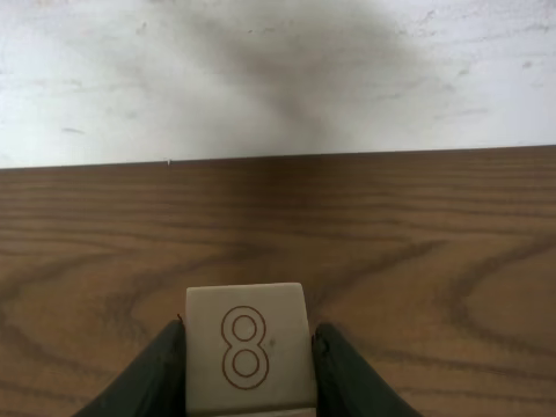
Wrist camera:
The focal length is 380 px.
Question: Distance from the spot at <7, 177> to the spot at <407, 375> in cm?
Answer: around 29.9 centimeters

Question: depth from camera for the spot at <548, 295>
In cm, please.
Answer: around 23.6 centimeters

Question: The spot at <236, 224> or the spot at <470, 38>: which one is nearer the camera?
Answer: the spot at <470, 38>

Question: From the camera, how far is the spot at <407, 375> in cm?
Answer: around 21.8 centimeters

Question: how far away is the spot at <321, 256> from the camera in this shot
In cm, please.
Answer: around 24.2 centimeters

